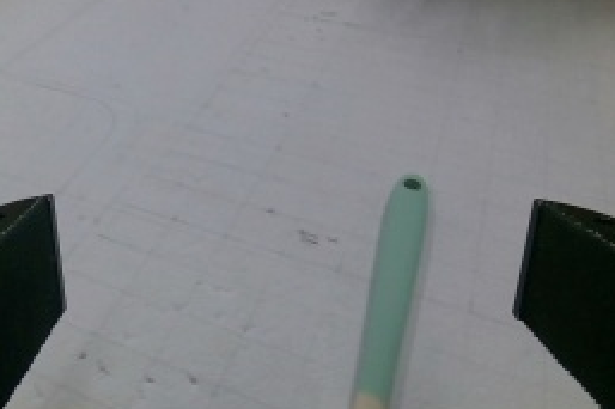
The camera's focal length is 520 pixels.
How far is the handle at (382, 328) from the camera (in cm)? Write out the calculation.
Real size ~ 1.5 cm
Edges: (364, 325), (406, 333)
Size in the image = sqrt((406 - 364)**2 + (333 - 325)**2) = 43 px
Depth = focal length * real size / size in the image = 520 * 1.5 / 43 = 18.1 cm
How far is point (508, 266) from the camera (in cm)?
19.9
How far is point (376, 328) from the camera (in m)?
0.180
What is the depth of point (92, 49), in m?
0.327
